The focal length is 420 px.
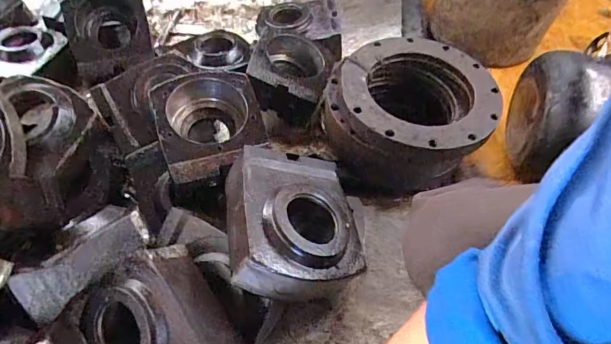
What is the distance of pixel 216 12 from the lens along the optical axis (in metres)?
1.140

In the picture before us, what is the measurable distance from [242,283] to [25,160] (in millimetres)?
368

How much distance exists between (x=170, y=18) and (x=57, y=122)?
58.2cm

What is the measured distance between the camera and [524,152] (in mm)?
729

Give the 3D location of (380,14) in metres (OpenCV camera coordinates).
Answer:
(0.206, -0.433, 1.167)

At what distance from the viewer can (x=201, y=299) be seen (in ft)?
1.639

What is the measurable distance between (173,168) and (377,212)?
0.357 metres

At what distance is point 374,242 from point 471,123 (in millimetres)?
243

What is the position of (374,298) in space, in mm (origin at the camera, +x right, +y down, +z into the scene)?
(105, 195, 651)

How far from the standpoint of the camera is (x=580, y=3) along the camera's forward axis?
1.391 meters

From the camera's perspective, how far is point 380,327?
627mm

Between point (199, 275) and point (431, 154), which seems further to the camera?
point (431, 154)

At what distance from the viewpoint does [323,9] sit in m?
1.040

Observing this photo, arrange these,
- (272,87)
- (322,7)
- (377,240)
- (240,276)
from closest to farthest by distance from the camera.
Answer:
(240,276), (377,240), (272,87), (322,7)

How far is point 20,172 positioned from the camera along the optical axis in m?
0.586

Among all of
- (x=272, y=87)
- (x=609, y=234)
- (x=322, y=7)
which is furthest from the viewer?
(x=322, y=7)

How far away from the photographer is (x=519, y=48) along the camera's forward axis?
3.387 feet

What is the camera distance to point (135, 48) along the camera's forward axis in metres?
0.917

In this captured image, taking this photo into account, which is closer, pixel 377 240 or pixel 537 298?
pixel 537 298

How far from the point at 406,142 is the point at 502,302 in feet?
1.198

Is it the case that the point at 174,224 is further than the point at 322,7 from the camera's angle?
No

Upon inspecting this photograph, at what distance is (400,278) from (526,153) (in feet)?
1.004

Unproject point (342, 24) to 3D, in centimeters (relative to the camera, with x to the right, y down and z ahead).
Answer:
(9.3, -37.1, 106.5)
